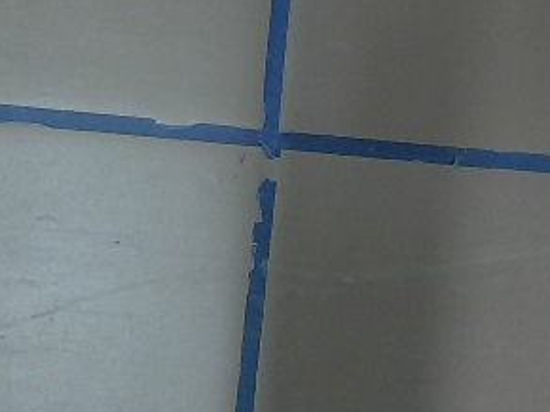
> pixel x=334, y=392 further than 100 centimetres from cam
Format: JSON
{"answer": false}
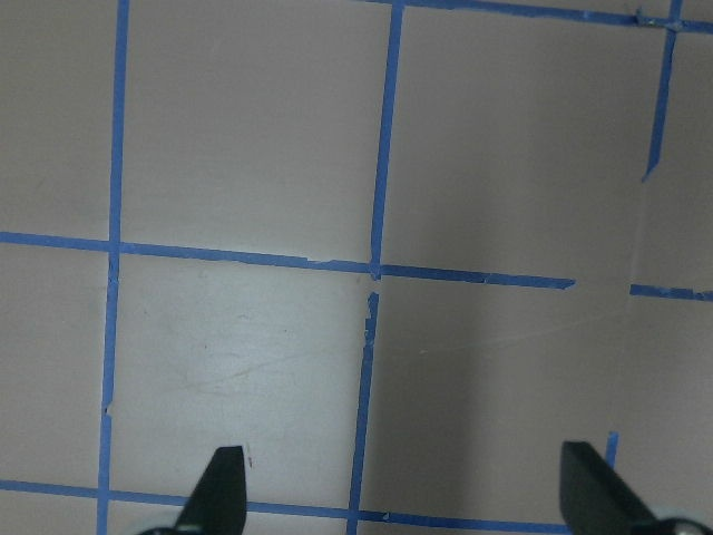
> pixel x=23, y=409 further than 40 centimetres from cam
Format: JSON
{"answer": true}
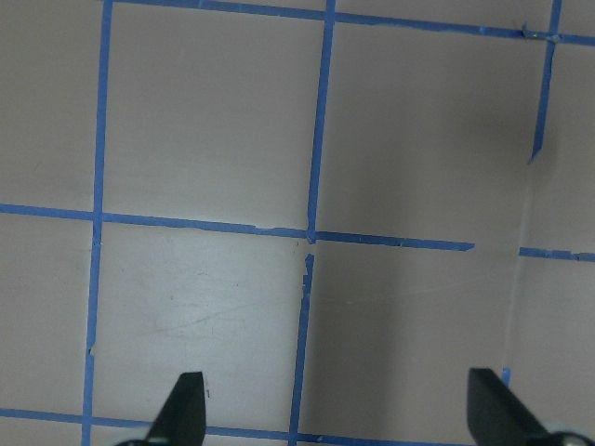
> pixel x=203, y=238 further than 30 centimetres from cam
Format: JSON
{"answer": true}
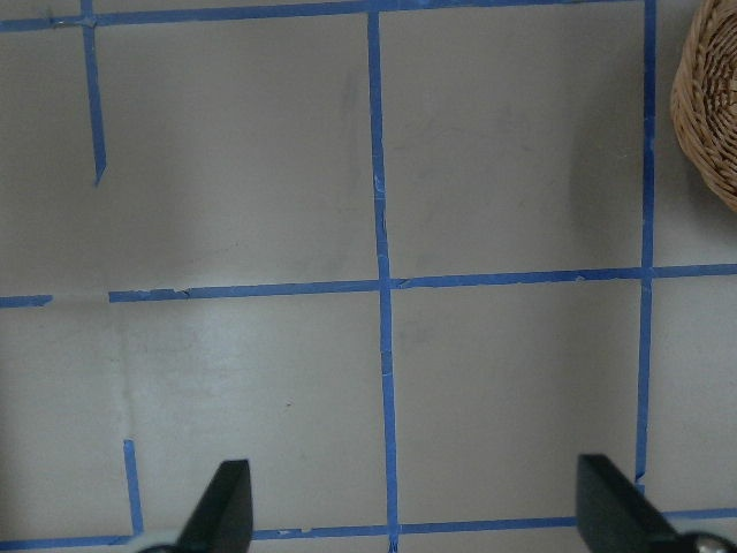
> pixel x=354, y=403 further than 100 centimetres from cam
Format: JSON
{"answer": false}
